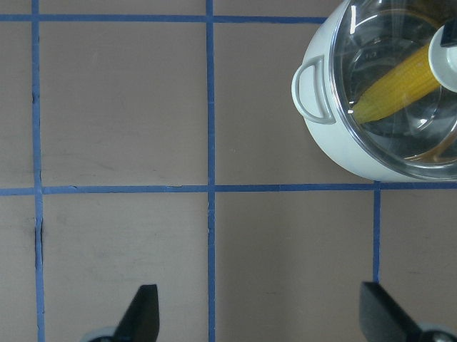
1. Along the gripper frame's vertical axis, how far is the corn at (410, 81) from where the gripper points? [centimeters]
Up 14.0cm.
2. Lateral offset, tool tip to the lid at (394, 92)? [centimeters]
Right 18.4cm.
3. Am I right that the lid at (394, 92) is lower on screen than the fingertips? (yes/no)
No.
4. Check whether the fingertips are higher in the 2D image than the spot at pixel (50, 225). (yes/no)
No.
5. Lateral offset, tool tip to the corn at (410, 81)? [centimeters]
Right 20.1cm.
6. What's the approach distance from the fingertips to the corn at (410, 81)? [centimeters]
24.5cm.
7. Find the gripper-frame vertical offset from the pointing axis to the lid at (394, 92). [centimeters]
Up 12.7cm.
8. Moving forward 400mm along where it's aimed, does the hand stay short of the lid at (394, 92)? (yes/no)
No.
